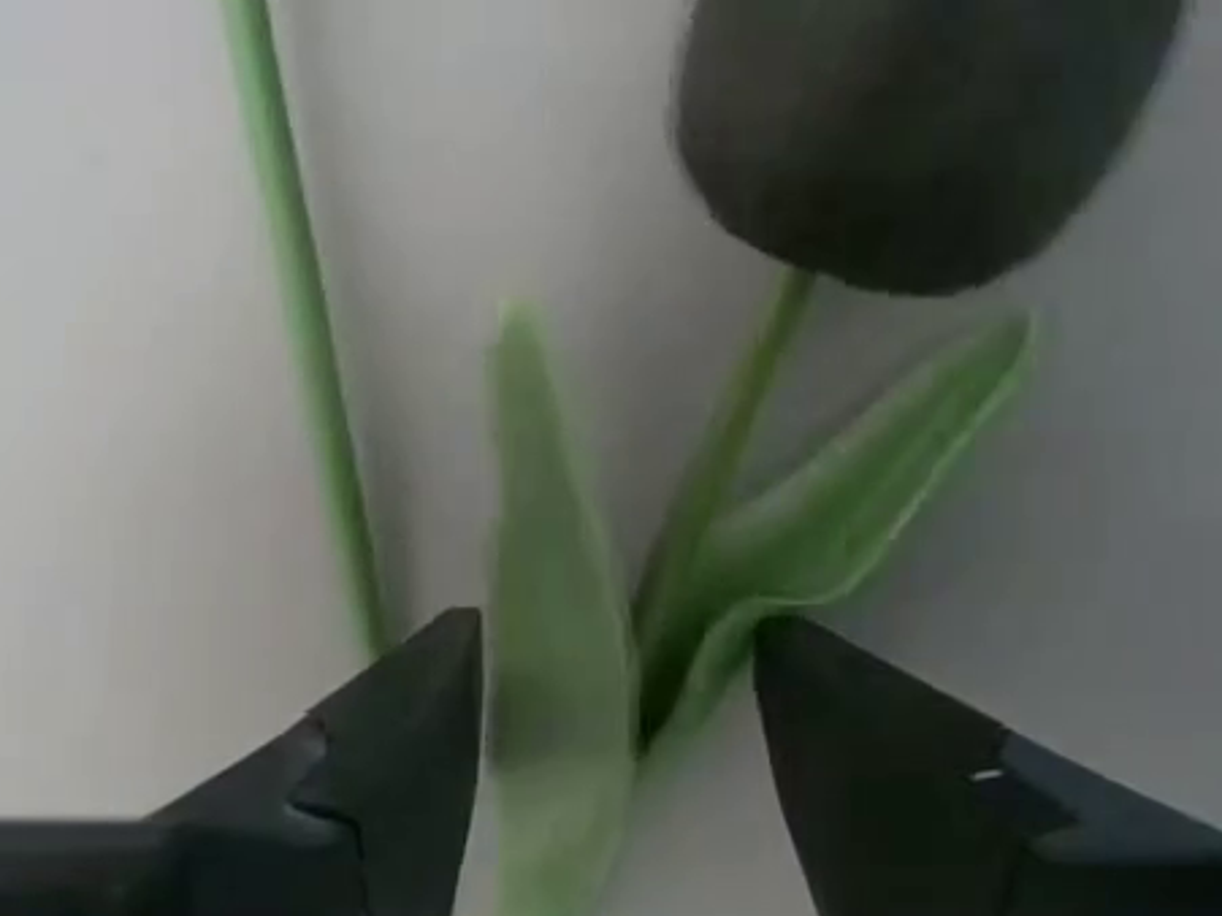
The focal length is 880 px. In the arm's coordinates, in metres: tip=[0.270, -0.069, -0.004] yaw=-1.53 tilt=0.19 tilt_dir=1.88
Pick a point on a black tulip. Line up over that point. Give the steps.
Black tulip: pixel (922, 120)
Going straight down, the gripper lands at: (630, 637)
Offset right in the image ≈ 0.024 m
Offset up in the image ≈ 0.059 m
Image right, in the arm's axes = (cos(yaw), sin(yaw)) = (cos(-1.53), sin(-1.53)) = (0.041, -0.999)
Image up, in the arm's axes = (-sin(yaw), cos(yaw)) = (0.999, 0.041)
Move = offset right × image right + offset up × image up = 0.024 × (0.041, -0.999) + 0.059 × (0.999, 0.041) = (0.060, -0.022) m
New position = tip + move = (0.270, -0.069) + (0.060, -0.022) = (0.330, -0.091) m
Distance to move = √(0.060² + (-0.022)²) = 0.064 m
Already lined up (within 0.02 m)? 0.064 ≥ 0.02, so no
